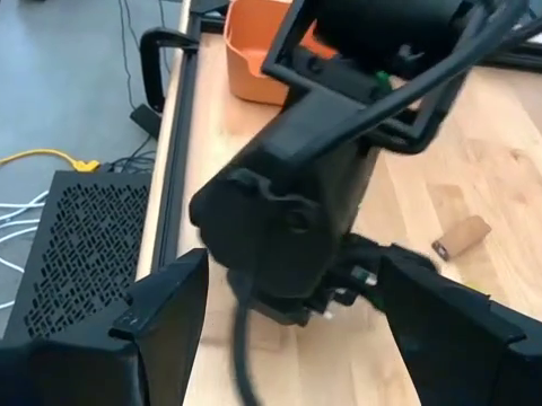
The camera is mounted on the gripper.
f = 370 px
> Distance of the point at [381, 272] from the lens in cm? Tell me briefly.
About 10.6 cm.
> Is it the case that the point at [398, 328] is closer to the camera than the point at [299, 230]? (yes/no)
Yes
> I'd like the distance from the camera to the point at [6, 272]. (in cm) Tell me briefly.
114.5 cm or so.
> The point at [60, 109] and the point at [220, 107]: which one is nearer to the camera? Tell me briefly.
Should be the point at [220, 107].
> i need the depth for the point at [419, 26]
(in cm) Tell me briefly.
I'd say 16.2 cm.
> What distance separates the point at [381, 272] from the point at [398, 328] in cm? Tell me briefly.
That's roughly 1.7 cm.
